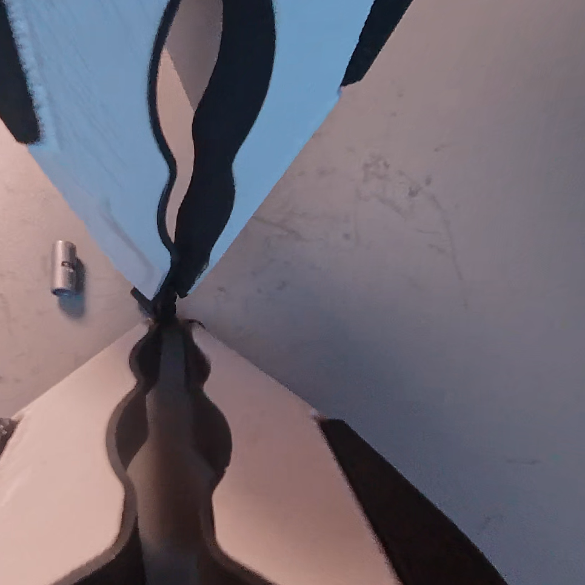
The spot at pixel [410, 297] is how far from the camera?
Roughly 183 millimeters from the viewpoint.

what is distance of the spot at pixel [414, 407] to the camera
Looks like 167 millimeters.

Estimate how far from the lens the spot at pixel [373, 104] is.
Roughly 212 millimeters.

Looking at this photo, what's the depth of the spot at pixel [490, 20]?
Somewhere near 245 millimeters.

